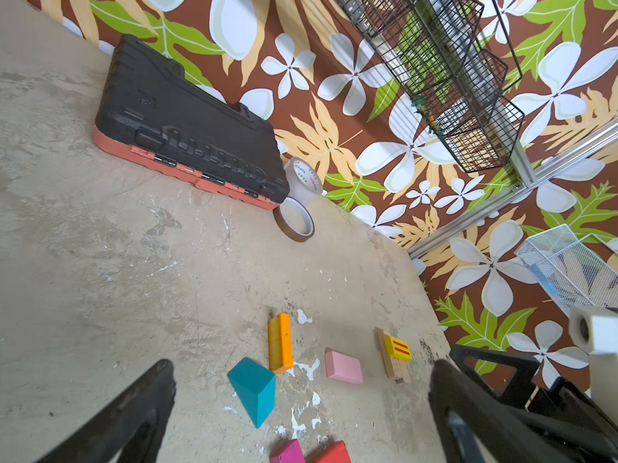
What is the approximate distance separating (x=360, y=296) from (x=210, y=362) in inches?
13.42

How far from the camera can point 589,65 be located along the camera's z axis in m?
0.554

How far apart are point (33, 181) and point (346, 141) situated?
527 millimetres

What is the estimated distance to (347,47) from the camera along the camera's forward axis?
0.466 m

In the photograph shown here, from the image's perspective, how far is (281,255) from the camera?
427mm

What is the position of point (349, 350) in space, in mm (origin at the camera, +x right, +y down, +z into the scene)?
(65, 178, 419)

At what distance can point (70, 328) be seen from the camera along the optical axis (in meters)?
0.200

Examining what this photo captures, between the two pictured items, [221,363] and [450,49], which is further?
[450,49]

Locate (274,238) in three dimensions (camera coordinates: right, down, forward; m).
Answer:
(-0.058, 0.010, 0.437)

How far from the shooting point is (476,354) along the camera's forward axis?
289 millimetres

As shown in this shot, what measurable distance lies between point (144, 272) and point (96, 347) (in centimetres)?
7.3

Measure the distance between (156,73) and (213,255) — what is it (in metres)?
0.251

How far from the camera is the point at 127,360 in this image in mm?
215

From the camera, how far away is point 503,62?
50.9cm

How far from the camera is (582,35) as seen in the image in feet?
1.668

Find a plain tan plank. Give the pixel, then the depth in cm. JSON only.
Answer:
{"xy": [395, 371], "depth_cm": 45.6}

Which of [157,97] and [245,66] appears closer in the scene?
[157,97]

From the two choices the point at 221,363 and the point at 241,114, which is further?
the point at 241,114
